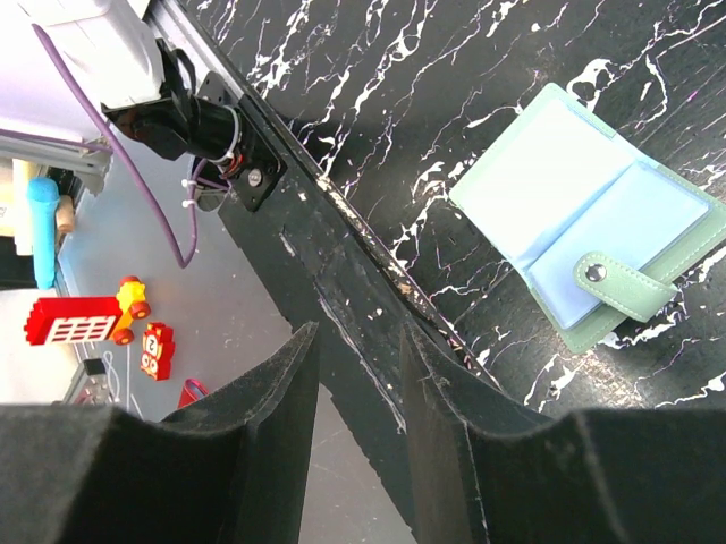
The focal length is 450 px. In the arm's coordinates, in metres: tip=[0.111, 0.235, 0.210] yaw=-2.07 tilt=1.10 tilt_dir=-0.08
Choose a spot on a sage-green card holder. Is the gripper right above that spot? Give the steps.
Sage-green card holder: pixel (598, 227)
Spot straight below the gripper: (538, 325)
Error right in the image ≈ 0.044 m
Error up in the image ≈ 0.059 m
Image right, in the arm's axes = (cos(yaw), sin(yaw)) = (cos(-2.07), sin(-2.07)) = (-0.479, -0.878)
Image up, in the arm's axes = (-sin(yaw), cos(yaw)) = (0.878, -0.479)
Move = error right × image right + error up × image up = 0.044 × (-0.479, -0.878) + 0.059 × (0.878, -0.479) = (0.031, -0.067) m
Goal = tip + move = (0.111, 0.235) + (0.031, -0.067) = (0.142, 0.168) m
Length of the move = √(0.031² + (-0.067)²) = 0.074 m
Lined up (within 0.02 m)? 0.074 ≥ 0.02, so no
